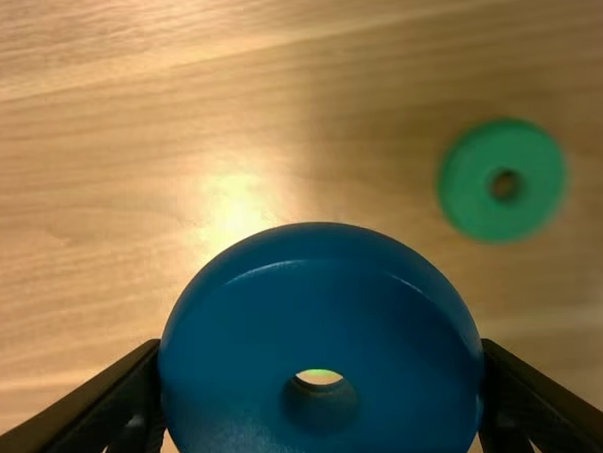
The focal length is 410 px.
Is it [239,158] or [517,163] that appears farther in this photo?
[239,158]

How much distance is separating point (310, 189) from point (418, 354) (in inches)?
5.34

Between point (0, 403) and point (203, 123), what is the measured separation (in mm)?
220

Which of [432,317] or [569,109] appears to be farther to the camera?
[569,109]

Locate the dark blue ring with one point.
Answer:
(237, 395)

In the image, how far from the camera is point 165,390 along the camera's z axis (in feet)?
0.261

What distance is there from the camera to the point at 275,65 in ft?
0.618

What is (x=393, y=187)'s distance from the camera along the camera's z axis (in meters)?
0.200

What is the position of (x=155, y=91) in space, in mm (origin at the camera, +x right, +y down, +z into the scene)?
(-70, -65, 195)

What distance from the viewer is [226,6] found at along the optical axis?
0.183 metres

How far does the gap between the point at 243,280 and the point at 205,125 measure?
0.142 m

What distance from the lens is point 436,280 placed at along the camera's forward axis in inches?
3.08

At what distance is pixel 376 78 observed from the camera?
0.186 m

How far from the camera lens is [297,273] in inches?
2.87

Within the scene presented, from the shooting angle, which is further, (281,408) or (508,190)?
(508,190)

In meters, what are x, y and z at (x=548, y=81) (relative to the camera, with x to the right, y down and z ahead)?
(0.114, -0.067, 0.181)

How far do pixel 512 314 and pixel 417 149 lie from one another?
0.342ft

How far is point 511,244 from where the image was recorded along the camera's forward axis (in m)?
0.203
